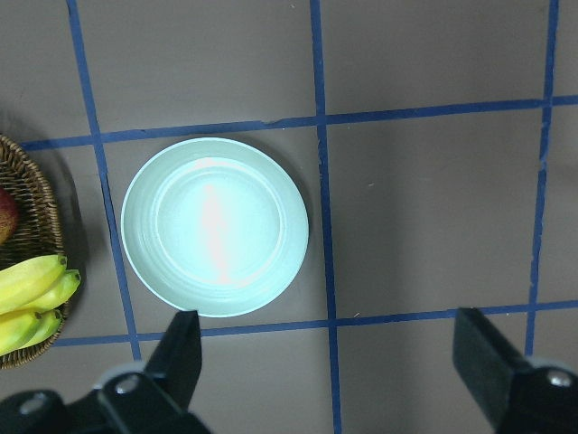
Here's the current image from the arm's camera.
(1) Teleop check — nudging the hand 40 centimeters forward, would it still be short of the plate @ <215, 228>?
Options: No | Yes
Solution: No
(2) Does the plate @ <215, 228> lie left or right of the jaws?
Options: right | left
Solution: left
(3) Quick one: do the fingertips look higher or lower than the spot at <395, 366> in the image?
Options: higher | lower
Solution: higher
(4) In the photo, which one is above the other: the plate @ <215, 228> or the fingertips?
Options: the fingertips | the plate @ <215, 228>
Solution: the plate @ <215, 228>
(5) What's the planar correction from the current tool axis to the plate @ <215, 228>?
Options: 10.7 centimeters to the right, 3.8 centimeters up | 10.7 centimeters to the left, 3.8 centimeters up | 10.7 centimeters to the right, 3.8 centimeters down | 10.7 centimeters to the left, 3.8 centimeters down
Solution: 10.7 centimeters to the left, 3.8 centimeters down
